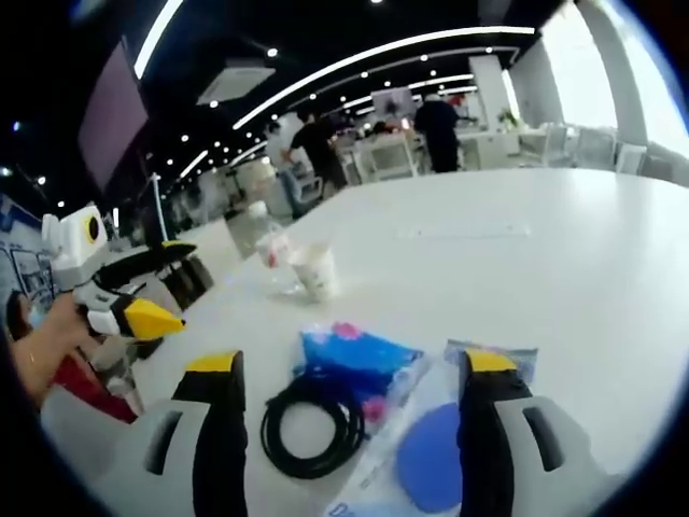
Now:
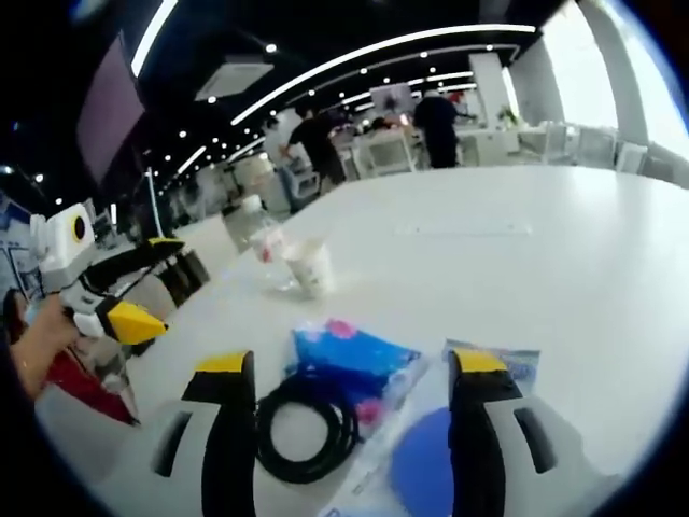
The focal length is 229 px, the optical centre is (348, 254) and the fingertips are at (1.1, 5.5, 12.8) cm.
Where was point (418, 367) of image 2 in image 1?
[421, 366]
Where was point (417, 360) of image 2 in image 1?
[420, 359]
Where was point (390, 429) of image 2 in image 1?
[394, 425]
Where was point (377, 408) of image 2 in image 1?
[382, 406]
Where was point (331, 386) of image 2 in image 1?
[338, 385]
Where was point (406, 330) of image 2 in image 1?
[408, 330]
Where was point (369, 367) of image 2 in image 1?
[375, 366]
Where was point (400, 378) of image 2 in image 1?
[403, 376]
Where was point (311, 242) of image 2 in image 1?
[316, 247]
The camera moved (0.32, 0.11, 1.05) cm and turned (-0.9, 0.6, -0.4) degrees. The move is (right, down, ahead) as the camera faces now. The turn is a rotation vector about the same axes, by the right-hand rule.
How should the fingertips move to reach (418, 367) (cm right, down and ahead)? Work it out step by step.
In image 1: (421, 366)
Lens distortion: too large to triangulate
Depth: about 18.8 cm
Right of the camera: about 6.5 cm
Down from the camera: about 10.6 cm
Offset = (right, down, depth) - fingertips = (6.5, 10.6, 18.8) - (1.1, 5.5, 12.8) = (5.4, 5.1, 6.0) cm
Would closing now pinch that exact spot? no
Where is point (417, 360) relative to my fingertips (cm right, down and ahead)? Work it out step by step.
In image 1: (420, 359)
Lens distortion: too large to triangulate
Depth: about 18.9 cm
Right of the camera: about 6.3 cm
Down from the camera: about 9.8 cm
Offset = (right, down, depth) - fingertips = (6.3, 9.8, 18.9) - (1.1, 5.5, 12.8) = (5.2, 4.3, 6.1) cm
Would closing now pinch that exact spot? no
